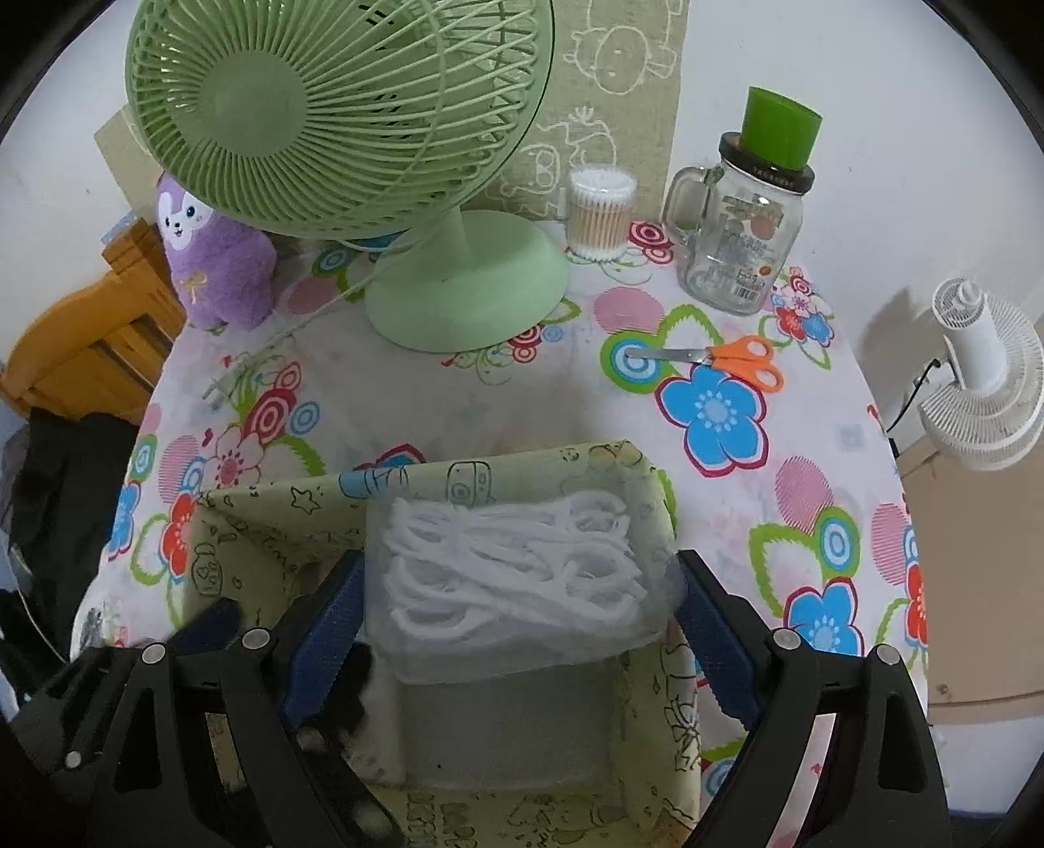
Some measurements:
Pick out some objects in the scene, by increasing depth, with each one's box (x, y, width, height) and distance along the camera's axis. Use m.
glass mason jar: [663, 132, 151, 183], 0.218 m
purple plush toy: [157, 174, 120, 155], 0.261 m
cotton swab container: [566, 165, 71, 97], 0.266 m
orange scissors: [622, 335, 162, 58], 0.271 m

